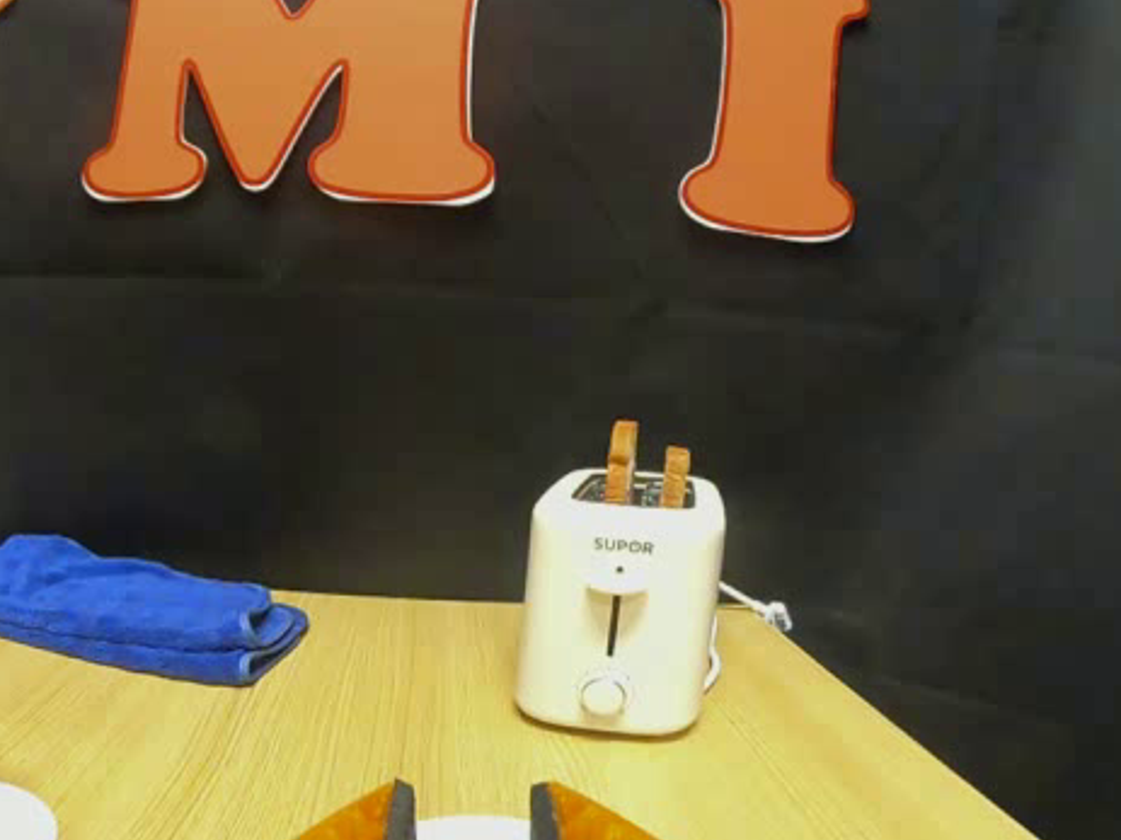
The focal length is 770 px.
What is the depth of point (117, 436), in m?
0.69
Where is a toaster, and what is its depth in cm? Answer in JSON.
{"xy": [621, 582], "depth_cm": 43.8}
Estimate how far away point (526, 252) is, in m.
0.61
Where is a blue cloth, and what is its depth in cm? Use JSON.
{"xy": [61, 599], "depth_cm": 59.9}
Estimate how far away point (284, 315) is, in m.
0.65
